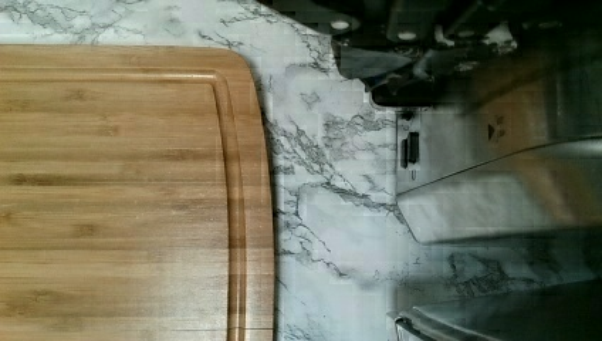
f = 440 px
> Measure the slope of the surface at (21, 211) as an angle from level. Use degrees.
1
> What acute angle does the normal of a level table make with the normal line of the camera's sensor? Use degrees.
8
